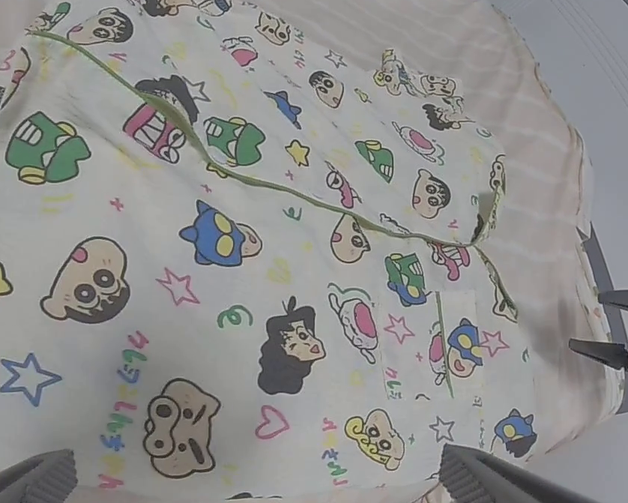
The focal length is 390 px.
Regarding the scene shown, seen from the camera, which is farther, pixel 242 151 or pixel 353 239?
pixel 353 239

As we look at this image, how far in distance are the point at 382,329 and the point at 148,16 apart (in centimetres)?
32.3

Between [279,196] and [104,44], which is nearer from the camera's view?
[104,44]

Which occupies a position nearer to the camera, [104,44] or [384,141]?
[104,44]

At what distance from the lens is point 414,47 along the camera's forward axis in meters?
0.616

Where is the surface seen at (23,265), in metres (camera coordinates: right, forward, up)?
(-0.142, 0.158, -0.006)

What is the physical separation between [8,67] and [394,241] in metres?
0.330

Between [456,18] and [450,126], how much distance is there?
488 millimetres

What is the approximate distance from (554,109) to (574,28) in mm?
497

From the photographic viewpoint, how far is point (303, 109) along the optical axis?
34.5 centimetres

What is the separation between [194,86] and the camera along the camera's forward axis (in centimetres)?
28.0

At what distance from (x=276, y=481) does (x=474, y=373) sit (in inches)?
8.29

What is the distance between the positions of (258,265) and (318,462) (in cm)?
13.1

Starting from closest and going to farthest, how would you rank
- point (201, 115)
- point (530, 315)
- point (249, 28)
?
point (201, 115)
point (249, 28)
point (530, 315)

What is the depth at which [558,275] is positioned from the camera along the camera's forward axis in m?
0.587

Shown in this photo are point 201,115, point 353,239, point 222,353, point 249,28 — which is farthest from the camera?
point 249,28

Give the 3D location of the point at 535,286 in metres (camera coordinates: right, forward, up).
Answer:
(0.319, 0.525, -0.048)

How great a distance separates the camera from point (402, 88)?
1.533 ft

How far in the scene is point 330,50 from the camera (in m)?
0.443

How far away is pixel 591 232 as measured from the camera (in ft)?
2.839

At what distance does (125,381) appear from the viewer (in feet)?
0.553

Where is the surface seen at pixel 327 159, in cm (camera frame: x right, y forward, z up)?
(1.3, 34.7, 8.3)

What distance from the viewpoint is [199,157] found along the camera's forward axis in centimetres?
25.0
